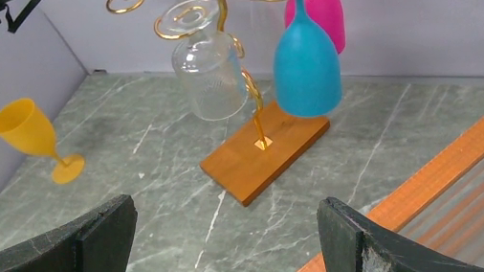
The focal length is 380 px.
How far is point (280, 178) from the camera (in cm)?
63.1
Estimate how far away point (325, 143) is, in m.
0.652
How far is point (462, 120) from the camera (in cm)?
60.8
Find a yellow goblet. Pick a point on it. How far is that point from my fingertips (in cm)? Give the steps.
Where the fingertips would meet: pixel (232, 200), depth ≈ 14.9 cm
Yellow goblet: pixel (19, 123), depth ≈ 68.9 cm
Ahead = object depth - fingertip depth = 68.9 - 14.9 = 54.0 cm
Right of the fingertips ≈ -40.5 cm
Down from the fingertips ≈ -8.2 cm
Total distance = sqrt(ahead^2 + right^2 + down^2) = sqrt(54.0^2 + (-40.5)^2 + (-8.2)^2) = 68.0 cm
